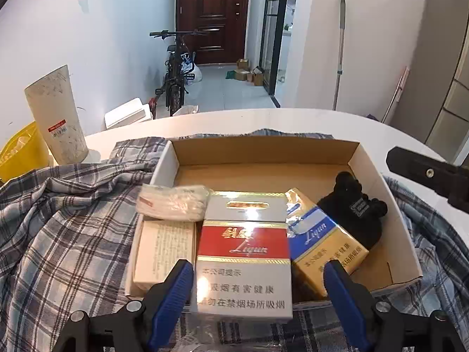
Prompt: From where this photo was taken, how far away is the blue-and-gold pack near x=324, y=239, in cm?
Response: Estimated at 15.7 cm.

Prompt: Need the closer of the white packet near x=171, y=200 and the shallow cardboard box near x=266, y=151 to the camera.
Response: The white packet is nearer.

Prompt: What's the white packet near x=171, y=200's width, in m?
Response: 0.024 m wide.

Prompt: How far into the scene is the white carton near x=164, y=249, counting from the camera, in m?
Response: The depth is 0.135 m.

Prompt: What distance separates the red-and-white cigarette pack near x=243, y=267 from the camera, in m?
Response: The camera is 0.121 m from the red-and-white cigarette pack near x=243, y=267.

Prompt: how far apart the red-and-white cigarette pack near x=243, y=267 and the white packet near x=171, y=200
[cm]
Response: It comes to 7.0 cm.

